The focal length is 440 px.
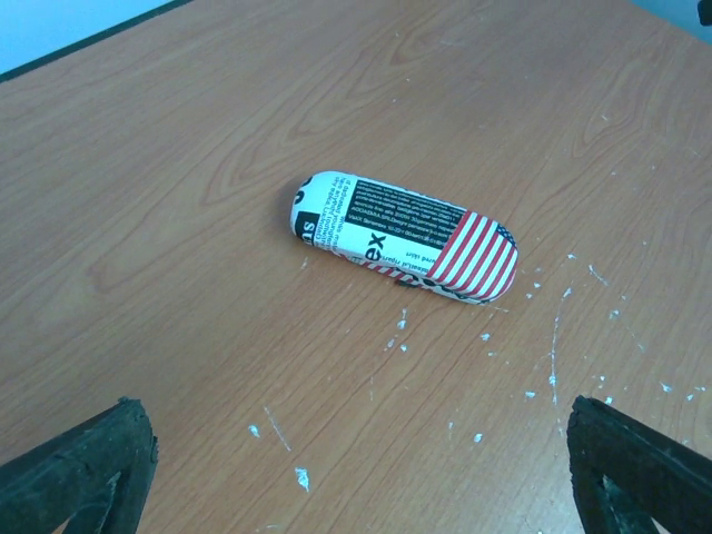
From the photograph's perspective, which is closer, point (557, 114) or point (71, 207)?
point (71, 207)

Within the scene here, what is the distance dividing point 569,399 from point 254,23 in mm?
432

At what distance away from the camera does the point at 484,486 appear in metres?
0.255

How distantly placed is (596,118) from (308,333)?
37.0cm

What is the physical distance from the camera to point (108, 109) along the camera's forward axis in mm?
349

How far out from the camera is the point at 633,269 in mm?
350

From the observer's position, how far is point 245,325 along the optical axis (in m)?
0.281

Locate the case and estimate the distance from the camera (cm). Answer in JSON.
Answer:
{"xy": [405, 236], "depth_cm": 28.7}

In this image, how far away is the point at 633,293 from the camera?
339 mm

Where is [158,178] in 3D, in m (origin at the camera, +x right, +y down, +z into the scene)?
(-0.145, -0.067, 0.325)

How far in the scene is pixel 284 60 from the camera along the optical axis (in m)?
0.408

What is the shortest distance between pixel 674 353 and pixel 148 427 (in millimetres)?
362

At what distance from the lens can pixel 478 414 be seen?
0.904ft

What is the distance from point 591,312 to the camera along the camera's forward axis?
1.067ft

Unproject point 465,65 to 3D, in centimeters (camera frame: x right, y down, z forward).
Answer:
(11.7, -20.9, 44.6)

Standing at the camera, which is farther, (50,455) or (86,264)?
(86,264)

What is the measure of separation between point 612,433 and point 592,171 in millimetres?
383

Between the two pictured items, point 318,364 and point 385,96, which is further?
point 385,96
